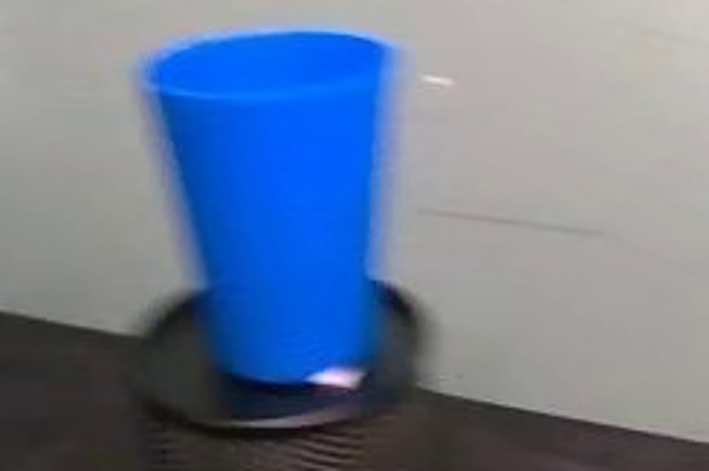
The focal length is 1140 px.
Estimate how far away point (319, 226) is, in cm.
27.9
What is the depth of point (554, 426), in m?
0.443
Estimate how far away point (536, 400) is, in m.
0.780
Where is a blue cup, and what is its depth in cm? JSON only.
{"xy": [273, 119], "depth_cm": 26.2}
